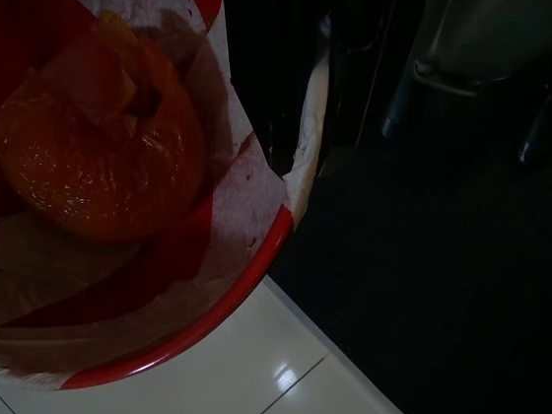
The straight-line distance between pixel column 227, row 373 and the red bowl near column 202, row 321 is 666 mm.
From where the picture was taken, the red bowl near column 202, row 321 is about 106 mm away.
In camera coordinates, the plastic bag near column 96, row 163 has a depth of 156 mm.
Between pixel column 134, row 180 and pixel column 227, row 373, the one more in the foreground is pixel column 134, row 180.
